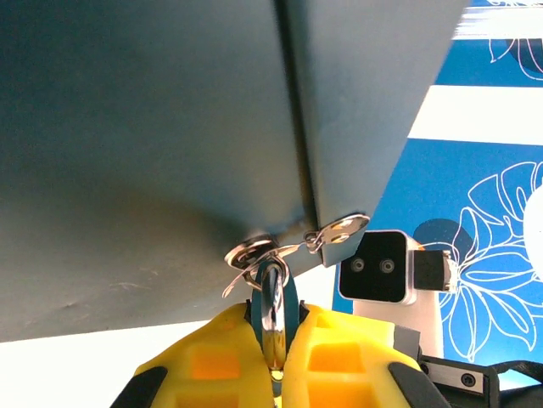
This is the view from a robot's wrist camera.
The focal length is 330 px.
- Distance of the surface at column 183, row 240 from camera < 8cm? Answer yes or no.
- yes
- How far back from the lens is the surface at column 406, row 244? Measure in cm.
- I'd say 19cm.
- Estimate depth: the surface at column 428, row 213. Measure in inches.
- The surface at column 428, row 213 sits about 24in away.
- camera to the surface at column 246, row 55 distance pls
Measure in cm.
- Around 3cm.
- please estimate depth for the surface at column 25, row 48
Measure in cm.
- 3cm or so.
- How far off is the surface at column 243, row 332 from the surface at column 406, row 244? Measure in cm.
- My estimate is 15cm.
